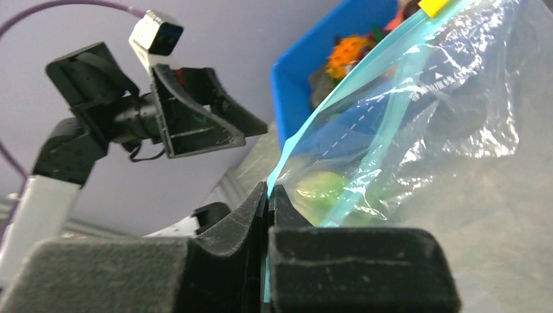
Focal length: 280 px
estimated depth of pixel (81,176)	0.351 m
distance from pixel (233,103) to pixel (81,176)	0.210 m
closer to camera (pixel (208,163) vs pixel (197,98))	pixel (197,98)
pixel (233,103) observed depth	0.371 m
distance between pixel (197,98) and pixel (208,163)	0.451 m
